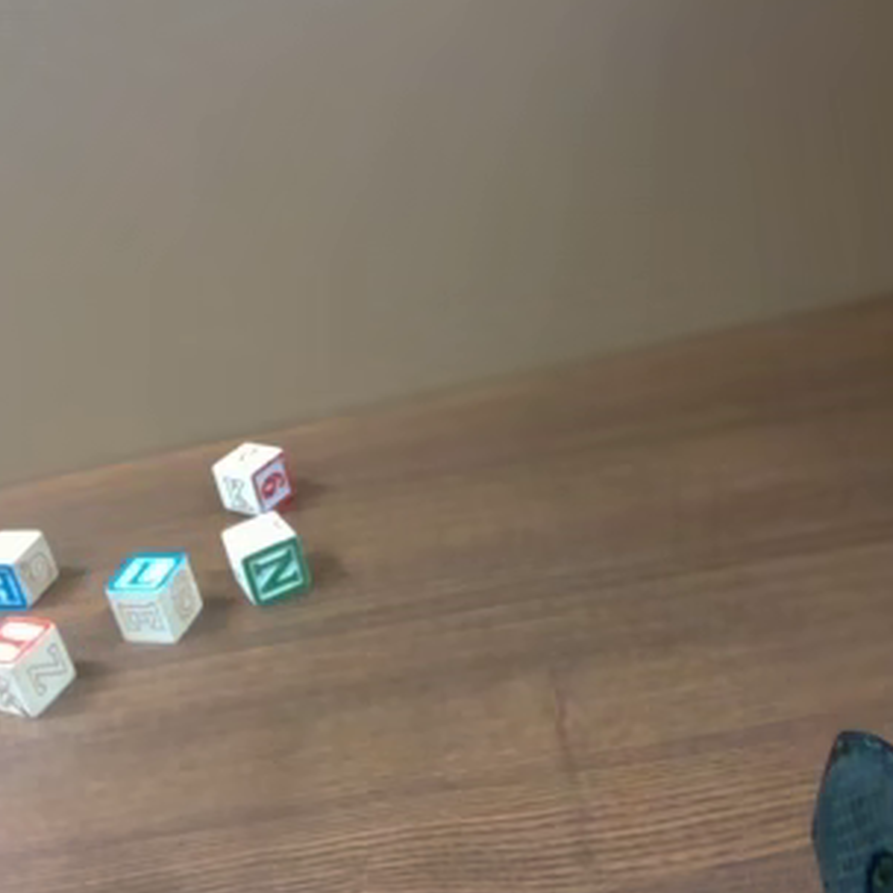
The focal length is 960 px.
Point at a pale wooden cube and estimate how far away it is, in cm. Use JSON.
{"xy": [24, 665], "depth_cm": 41.2}
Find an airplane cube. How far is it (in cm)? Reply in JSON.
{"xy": [10, 565], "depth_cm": 48.8}
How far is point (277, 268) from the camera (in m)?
0.607
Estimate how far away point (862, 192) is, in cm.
60.2
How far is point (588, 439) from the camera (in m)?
0.536
